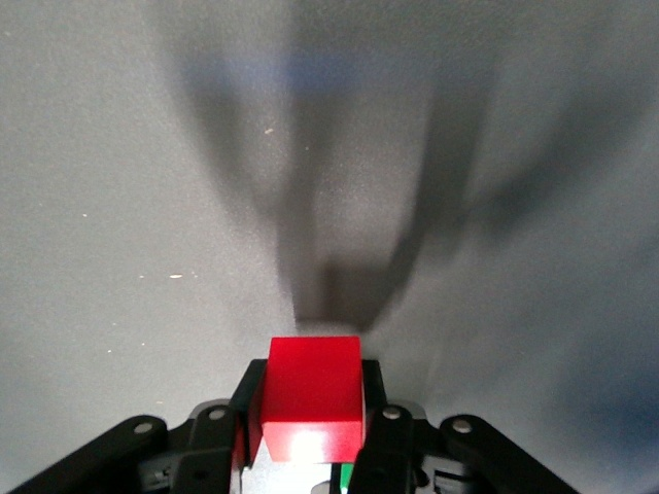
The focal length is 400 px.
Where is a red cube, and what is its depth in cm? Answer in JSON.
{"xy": [312, 409], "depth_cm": 13.1}
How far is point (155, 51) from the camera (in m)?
0.108
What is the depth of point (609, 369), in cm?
19.5
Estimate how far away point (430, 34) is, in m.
0.103
